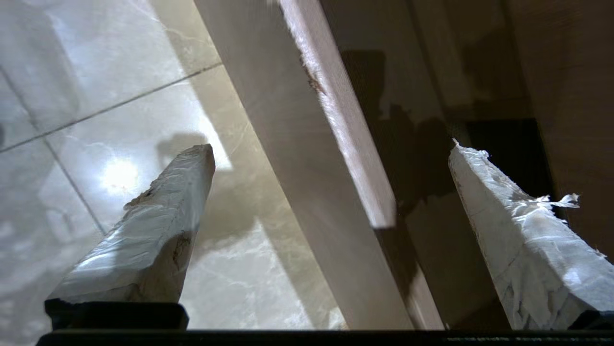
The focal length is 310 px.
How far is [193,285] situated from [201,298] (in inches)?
1.10

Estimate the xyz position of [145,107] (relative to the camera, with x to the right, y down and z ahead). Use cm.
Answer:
(-26.0, -10.8, 48.1)

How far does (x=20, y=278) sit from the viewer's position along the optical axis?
1.514ft

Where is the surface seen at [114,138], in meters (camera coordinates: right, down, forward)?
(-0.305, -0.058, 0.474)

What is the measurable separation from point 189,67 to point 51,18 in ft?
0.645

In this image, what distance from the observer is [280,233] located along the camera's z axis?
561mm

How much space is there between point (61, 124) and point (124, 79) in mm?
115

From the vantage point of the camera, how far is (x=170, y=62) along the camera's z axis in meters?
0.485

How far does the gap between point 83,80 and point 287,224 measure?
1.298 ft

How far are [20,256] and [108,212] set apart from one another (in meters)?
0.137

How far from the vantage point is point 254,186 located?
54.0cm

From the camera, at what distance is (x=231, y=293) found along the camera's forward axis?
548 mm

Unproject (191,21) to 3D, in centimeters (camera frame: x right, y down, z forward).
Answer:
(-18.9, -24.8, 48.7)

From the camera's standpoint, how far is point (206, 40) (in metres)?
0.496

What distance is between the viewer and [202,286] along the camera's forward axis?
1.748 feet

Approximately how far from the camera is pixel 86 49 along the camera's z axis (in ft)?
1.484

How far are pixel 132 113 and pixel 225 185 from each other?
0.601ft

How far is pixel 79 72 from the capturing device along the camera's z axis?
45.3 centimetres
